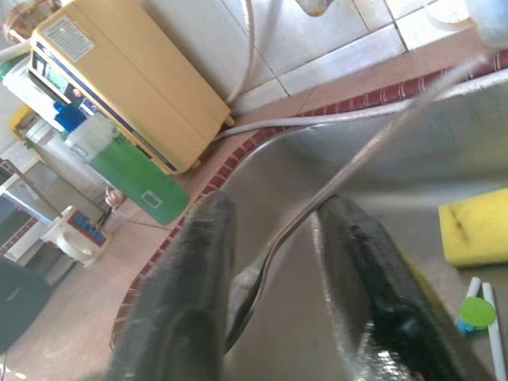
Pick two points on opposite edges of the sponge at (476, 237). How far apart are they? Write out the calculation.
Physical span ≈ 6.6 cm
Edge pixels: (472, 197), (479, 264)
Apparent span = √((479 − 472)² + (264 − 197)²) = 67 px
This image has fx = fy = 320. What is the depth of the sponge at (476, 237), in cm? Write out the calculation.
Distance = focal length × physical span / apparent span = 320 × 6.6 / 67 = 31.5 cm
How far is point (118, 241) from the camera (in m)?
0.562
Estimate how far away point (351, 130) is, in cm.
35.2
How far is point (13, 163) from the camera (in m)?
0.639
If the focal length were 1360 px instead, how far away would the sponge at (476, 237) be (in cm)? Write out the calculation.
Distance = focal length × physical span / apparent span = 1360 × 6.6 / 67 = 134.0 cm
